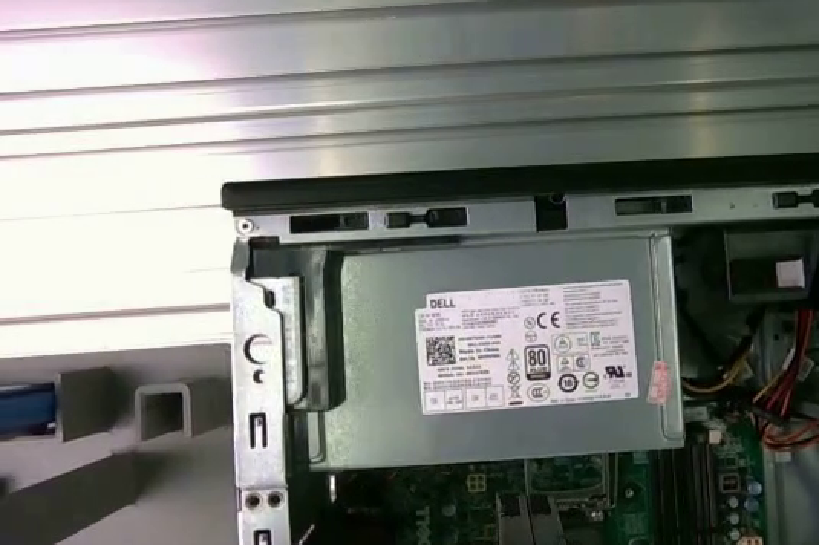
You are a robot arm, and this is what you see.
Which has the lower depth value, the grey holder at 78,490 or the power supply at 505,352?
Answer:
The power supply is closer to the camera.
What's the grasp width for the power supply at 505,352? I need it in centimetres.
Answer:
Somewhere near 8.3 cm.
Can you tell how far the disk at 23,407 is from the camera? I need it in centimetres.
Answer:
About 30.4 cm.
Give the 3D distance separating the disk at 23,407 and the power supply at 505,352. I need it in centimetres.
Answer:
Best guess: 26.1 cm.
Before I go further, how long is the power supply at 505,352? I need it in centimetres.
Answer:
I make the power supply at 505,352 about 13.4 cm.
